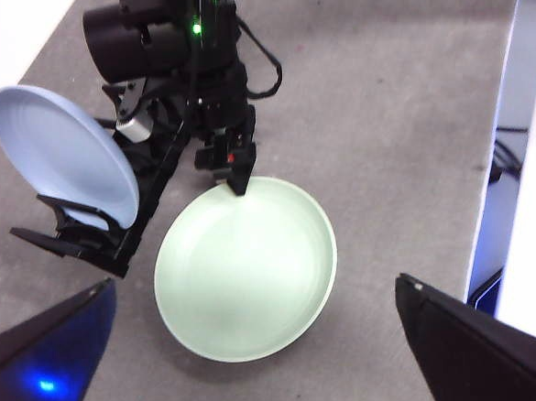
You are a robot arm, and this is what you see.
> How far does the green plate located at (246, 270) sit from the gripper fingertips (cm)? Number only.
32.1
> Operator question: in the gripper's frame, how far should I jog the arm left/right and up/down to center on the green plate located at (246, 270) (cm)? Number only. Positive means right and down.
-1.2, 15.2
